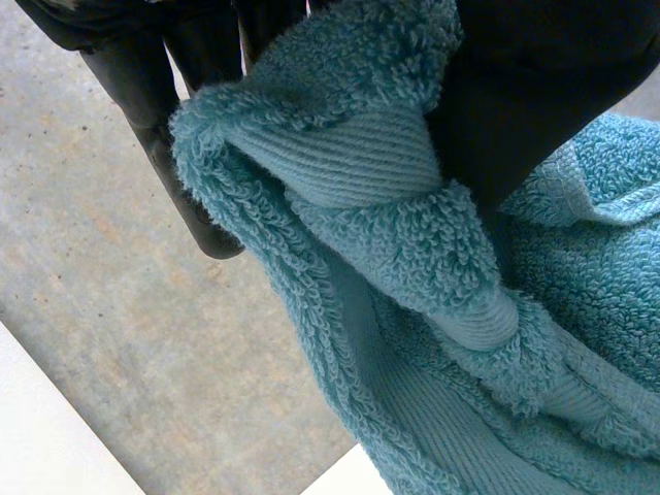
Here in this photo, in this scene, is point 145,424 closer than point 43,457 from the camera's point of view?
No

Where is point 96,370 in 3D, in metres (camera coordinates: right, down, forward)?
(-0.401, 0.205, 0.686)

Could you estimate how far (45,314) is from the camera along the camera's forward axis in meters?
0.68

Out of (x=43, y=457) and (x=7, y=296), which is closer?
(x=43, y=457)

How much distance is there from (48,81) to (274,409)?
687 millimetres

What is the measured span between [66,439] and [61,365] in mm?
127

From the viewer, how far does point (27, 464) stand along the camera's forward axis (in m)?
0.53

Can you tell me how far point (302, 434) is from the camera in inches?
28.87

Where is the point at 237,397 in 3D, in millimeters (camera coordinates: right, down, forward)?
(-166, 262, 719)

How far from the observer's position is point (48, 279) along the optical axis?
67.8 cm

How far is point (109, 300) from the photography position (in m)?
0.69

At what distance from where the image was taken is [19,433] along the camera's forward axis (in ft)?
1.81

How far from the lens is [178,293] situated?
709mm

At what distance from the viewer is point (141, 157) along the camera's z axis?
70.4 centimetres

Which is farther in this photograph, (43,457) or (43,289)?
(43,289)

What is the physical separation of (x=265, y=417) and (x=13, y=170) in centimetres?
59.9

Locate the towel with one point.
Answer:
(413, 308)

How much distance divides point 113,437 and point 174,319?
22.4cm
